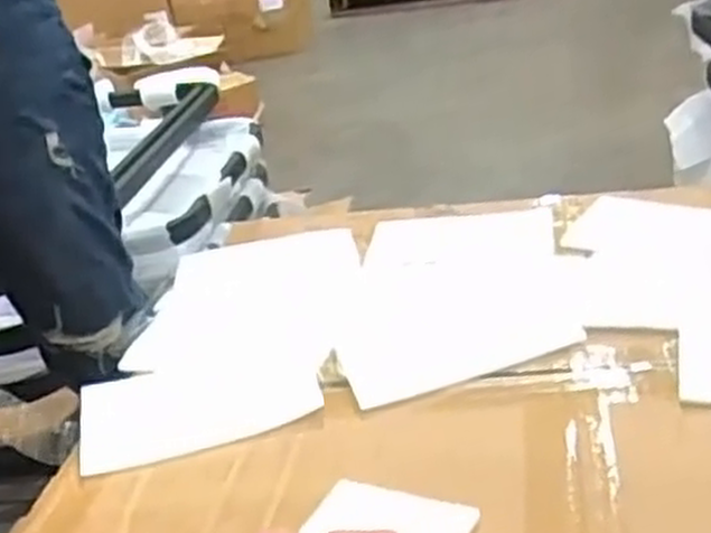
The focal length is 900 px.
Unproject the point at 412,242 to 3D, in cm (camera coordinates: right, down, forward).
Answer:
(4.6, -2.0, 72.7)

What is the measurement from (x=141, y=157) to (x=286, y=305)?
1109mm

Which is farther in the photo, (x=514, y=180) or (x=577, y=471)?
(x=514, y=180)

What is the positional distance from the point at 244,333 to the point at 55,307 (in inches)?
15.09

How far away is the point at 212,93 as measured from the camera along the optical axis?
6.624 ft

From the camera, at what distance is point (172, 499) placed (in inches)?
19.33

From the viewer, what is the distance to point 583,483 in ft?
1.449

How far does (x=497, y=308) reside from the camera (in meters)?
0.612

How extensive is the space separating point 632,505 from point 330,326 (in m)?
0.257

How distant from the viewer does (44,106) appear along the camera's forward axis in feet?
2.749

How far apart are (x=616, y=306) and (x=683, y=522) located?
0.694 ft

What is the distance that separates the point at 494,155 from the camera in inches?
99.42

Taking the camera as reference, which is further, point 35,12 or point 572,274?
point 35,12

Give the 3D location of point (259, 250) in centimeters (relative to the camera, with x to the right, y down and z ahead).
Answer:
(-8.0, -1.4, 75.0)

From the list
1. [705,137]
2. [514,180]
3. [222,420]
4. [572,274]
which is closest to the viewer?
[222,420]

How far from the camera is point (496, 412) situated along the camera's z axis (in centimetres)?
50.7

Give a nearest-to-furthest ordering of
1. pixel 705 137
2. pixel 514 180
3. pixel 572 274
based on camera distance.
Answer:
pixel 572 274 → pixel 705 137 → pixel 514 180

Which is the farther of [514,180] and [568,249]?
[514,180]

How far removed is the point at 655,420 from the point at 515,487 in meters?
0.086

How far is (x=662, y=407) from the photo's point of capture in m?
0.478

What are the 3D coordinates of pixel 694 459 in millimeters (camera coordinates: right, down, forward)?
(165, 94, 434)

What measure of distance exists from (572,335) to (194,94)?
1.573m

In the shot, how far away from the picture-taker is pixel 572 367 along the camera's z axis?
530 millimetres
